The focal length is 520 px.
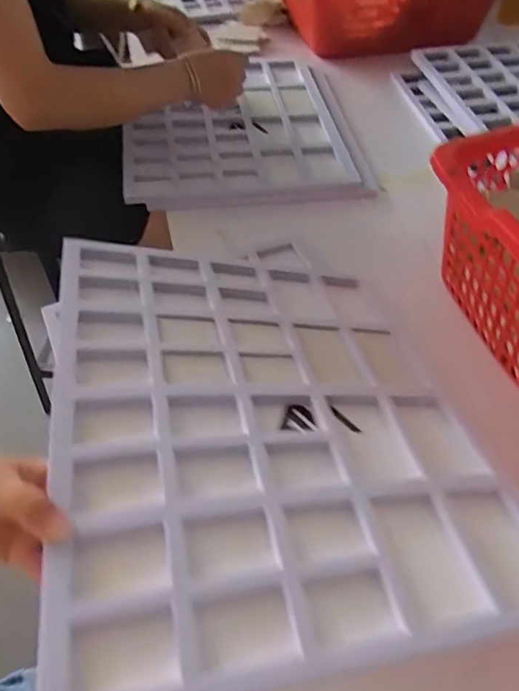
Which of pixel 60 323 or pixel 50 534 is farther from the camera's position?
pixel 60 323

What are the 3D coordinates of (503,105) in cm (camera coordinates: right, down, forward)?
(43.1, -42.0, 93.3)

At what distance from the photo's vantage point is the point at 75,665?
26.4 centimetres

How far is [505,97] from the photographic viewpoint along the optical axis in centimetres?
95.8

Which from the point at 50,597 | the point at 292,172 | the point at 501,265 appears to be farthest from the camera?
the point at 292,172

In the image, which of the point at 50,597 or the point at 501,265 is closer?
the point at 50,597

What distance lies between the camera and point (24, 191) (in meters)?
0.877

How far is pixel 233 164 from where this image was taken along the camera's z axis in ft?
2.771

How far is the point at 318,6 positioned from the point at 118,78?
536mm

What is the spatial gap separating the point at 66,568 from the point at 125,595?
3.8cm

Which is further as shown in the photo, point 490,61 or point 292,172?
point 490,61

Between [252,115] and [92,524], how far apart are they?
790mm

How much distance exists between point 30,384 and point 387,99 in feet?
5.754

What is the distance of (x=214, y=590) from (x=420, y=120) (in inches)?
38.00

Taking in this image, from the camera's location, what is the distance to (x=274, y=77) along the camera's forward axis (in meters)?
1.056

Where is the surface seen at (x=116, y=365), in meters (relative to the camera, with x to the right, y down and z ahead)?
(-0.114, 0.018, 0.420)

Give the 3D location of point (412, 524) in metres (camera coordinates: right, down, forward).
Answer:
(0.109, 0.129, 0.358)

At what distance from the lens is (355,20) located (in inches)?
45.12

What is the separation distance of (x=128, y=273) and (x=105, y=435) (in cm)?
20.8

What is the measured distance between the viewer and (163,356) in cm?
43.2

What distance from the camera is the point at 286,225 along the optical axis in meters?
0.832

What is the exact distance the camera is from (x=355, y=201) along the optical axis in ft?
2.728

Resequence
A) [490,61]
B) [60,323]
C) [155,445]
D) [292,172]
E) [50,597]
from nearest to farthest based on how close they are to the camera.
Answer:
1. [50,597]
2. [155,445]
3. [60,323]
4. [292,172]
5. [490,61]
